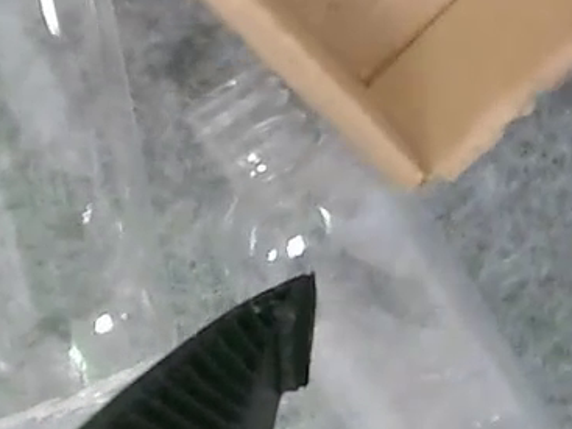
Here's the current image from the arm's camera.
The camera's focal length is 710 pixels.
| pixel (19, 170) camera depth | 14.3 centimeters |
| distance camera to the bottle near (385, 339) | 17.0 centimeters |
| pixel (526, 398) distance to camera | 18.2 centimeters |
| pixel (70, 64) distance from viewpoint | 13.6 centimeters |
